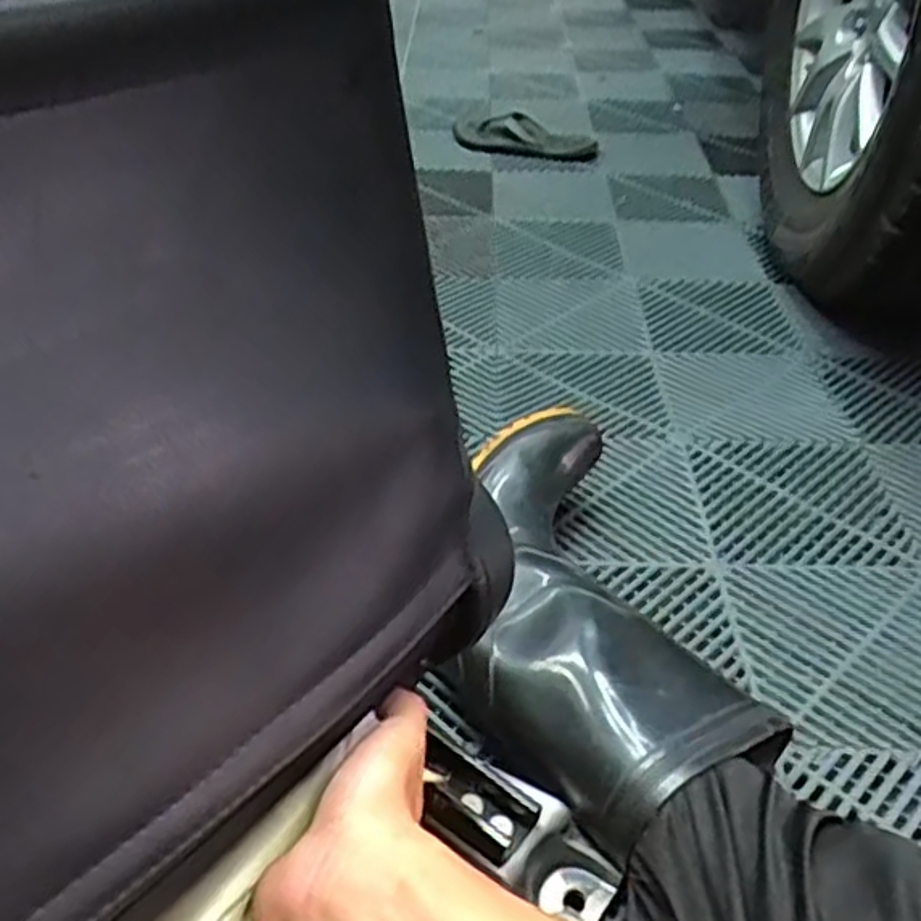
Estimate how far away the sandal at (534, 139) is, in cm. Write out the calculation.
Endpoints: (452, 127), (598, 144)
Real size ≈ 26.8 cm
Apparent size = √((598 - 452)² + (144 - 127)²) = 147 px
Focal length ≈ 920 px
Distance = focal length × real size / apparent size = 920 × 26.8 / 147 = 167.7 cm
